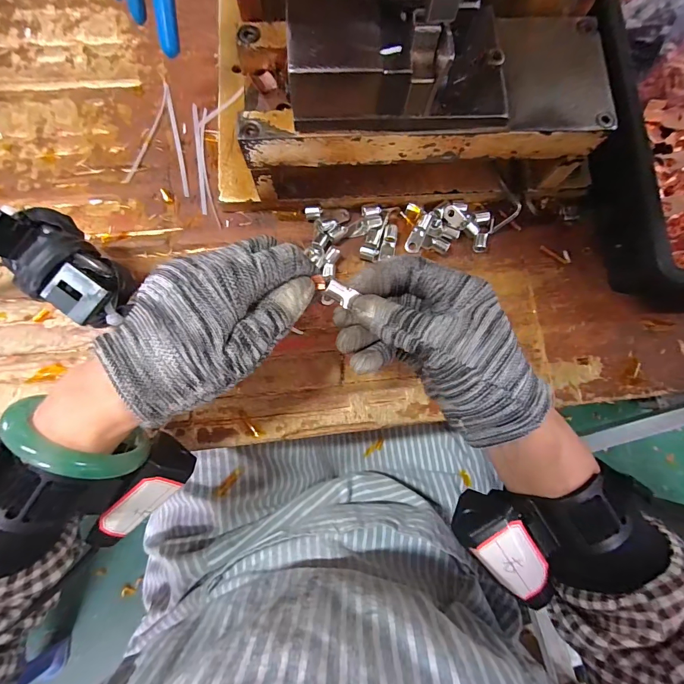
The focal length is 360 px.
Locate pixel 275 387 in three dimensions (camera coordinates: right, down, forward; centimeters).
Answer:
(-5.1, 3.5, 27.7)

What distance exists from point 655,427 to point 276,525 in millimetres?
869

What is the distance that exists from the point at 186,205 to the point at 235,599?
11.77 inches

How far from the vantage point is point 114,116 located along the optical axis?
0.311 metres

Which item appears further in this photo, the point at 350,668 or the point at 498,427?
the point at 498,427

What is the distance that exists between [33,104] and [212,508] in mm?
387

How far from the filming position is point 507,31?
231 millimetres

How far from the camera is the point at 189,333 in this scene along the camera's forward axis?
0.168 meters

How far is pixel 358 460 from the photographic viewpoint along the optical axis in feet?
1.552

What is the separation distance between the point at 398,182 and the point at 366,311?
143 millimetres

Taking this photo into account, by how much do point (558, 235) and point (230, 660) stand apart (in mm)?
357

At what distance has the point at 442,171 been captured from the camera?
0.942 ft

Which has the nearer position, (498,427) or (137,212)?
(498,427)

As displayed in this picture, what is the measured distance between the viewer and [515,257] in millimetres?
303

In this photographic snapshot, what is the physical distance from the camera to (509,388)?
0.186 metres

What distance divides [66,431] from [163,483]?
0.067 meters

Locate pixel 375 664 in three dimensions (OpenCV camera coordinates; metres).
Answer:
(0.015, 0.148, 0.167)

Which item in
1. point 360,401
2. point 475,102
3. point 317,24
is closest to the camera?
point 317,24

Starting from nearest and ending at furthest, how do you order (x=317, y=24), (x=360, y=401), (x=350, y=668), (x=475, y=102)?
(x=350, y=668)
(x=317, y=24)
(x=475, y=102)
(x=360, y=401)

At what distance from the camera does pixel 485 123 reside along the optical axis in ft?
0.731

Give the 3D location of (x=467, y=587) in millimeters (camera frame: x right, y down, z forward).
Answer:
(113, 221, 328)

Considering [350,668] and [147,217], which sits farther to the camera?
[147,217]

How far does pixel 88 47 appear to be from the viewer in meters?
0.320
